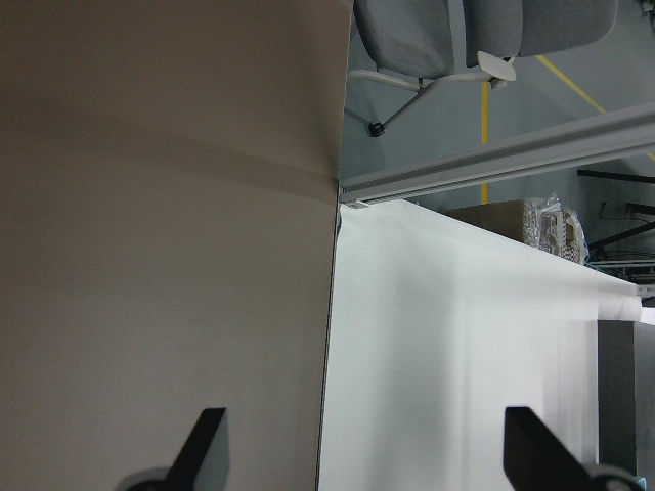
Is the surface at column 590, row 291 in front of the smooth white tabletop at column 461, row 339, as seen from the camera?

Nope.

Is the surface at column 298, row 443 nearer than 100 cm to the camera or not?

Yep.

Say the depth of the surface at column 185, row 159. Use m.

0.473

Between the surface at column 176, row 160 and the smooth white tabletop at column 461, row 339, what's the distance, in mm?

511

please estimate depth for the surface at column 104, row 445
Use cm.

38.9

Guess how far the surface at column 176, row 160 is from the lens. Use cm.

46.6

